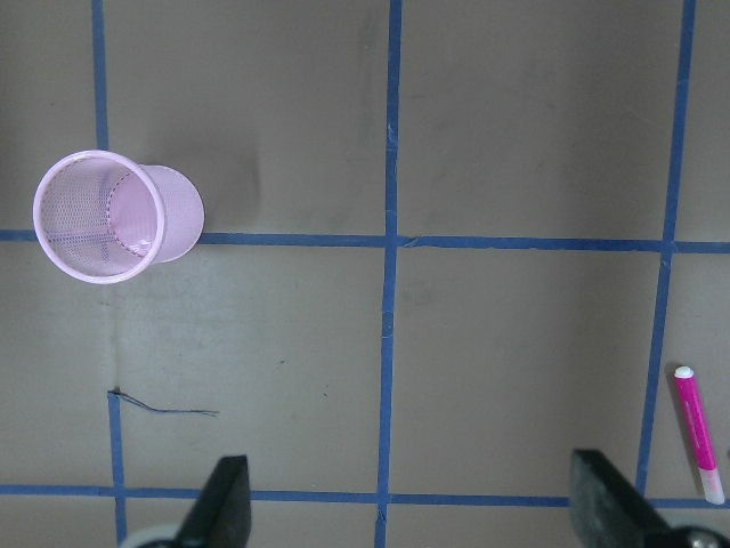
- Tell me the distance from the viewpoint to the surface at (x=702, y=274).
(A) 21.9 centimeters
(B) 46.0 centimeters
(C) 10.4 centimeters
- (B)
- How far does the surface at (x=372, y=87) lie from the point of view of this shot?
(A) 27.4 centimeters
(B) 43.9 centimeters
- (B)
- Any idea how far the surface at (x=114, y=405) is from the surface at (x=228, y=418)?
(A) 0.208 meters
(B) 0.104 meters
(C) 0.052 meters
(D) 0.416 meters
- (B)
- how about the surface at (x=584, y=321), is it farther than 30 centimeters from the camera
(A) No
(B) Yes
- (B)
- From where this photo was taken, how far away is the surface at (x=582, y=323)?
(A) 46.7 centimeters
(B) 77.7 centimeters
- (A)
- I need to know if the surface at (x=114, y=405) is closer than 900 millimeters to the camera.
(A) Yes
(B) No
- (A)
